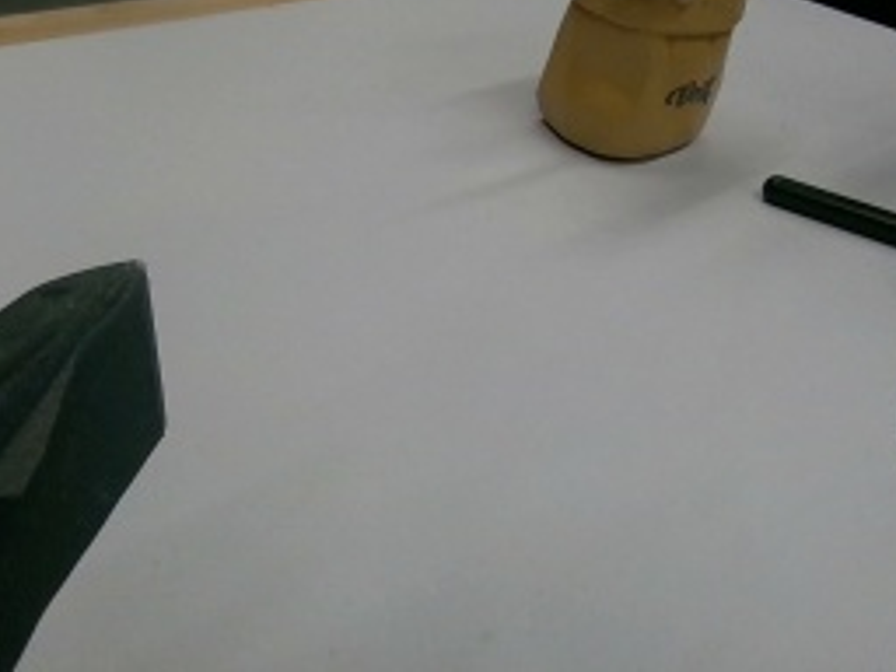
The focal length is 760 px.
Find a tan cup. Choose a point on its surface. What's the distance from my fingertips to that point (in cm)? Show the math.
Where the fingertips would meet: pixel (521, 304), depth ≈ 11.4 cm
Tan cup: pixel (631, 75), depth ≈ 31.7 cm
Ahead = object depth − fingertip depth = 31.7 − 11.4 = 20.3 cm
Right of the fingertips ≈ 6.3 cm
Down from the fingertips ≈ -8.2 cm
Straight-line distance = √(ahead² + right² + down²) = √(20.3² + 6.3² + (-8.2)²) = 22.8 cm
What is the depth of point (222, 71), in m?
0.374
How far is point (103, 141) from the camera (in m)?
0.307
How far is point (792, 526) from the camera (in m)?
0.191
